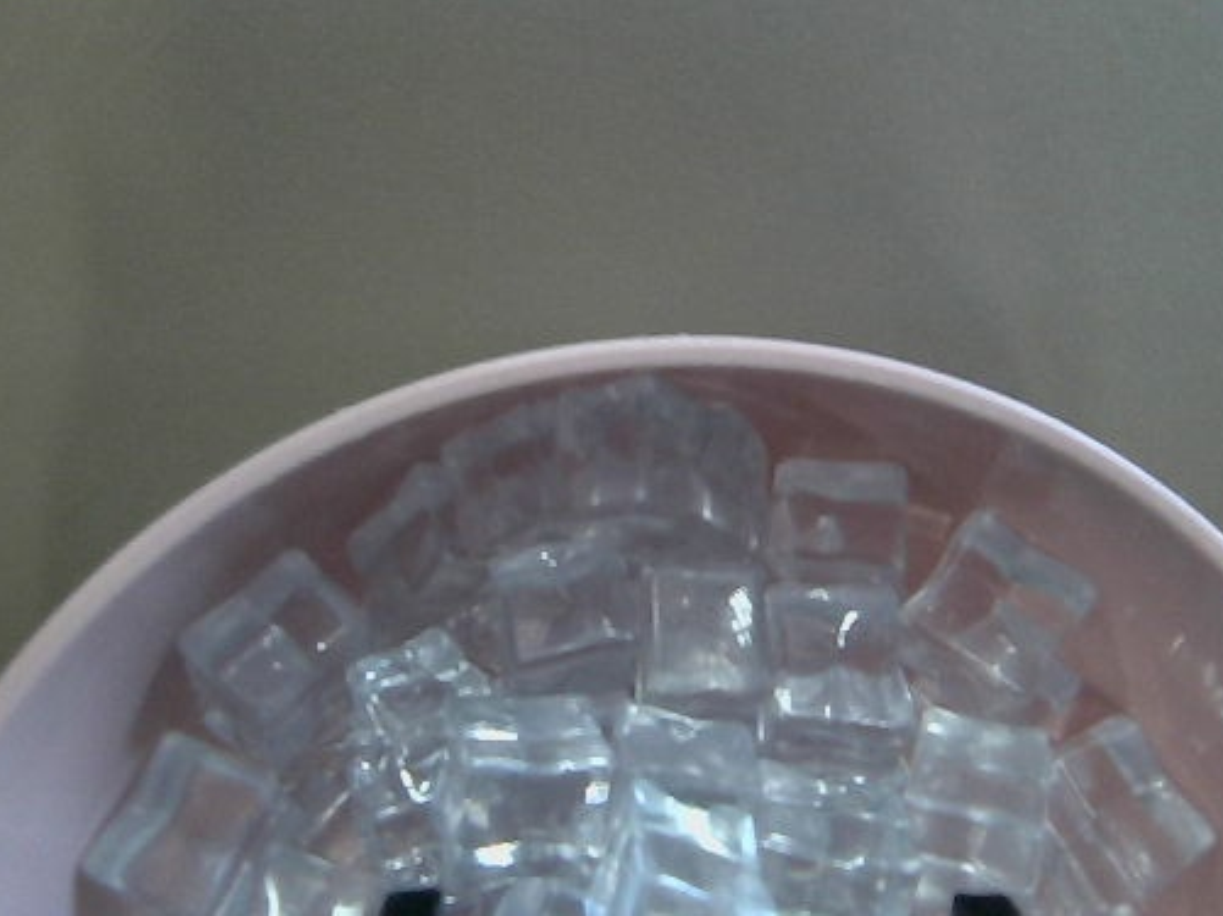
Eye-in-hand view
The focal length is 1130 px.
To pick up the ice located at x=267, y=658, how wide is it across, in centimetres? It measures about 3.0 centimetres.
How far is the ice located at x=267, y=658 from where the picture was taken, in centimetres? 18.4 centimetres, roughly.
